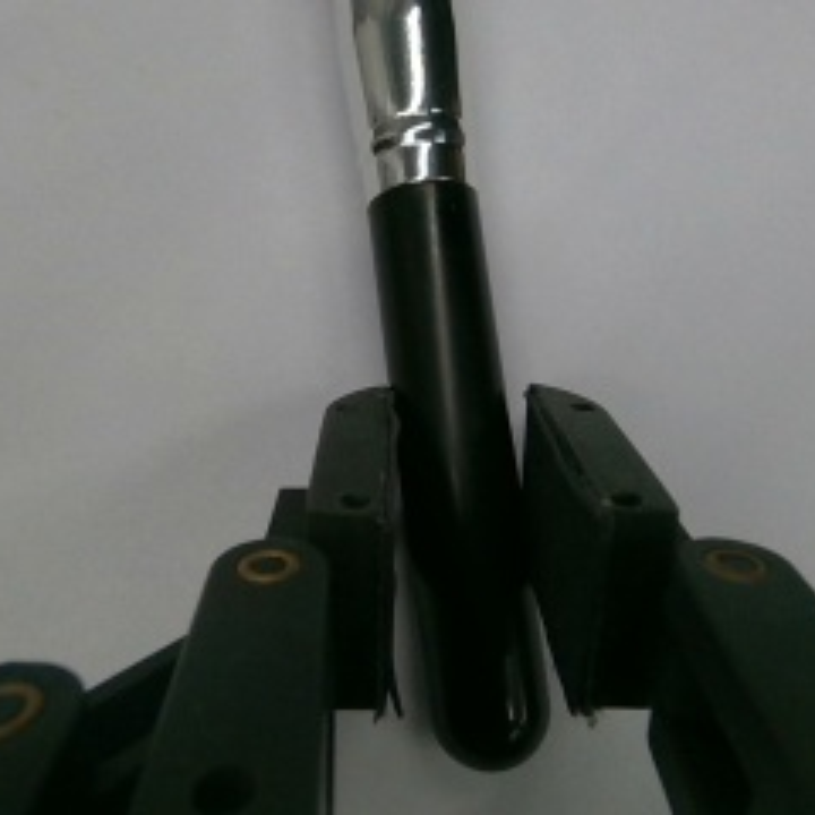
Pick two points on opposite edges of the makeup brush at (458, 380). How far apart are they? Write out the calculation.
Real span ~ 1.3 cm
Opposite edges: (396, 388), (501, 375)
Apparent span = sqrt((501 - 396)**2 + (388 - 375)**2) = 106 px
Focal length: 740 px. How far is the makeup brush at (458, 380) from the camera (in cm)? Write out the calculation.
Distance = focal length * real span / apparent span = 740 * 1.3 / 106 = 9.1 cm
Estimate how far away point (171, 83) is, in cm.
12.4
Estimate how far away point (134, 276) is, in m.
0.118
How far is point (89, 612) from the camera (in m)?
0.108
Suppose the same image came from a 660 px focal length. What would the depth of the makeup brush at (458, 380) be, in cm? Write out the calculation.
Distance = focal length * real span / apparent span = 660 * 1.3 / 106 = 8.1 cm
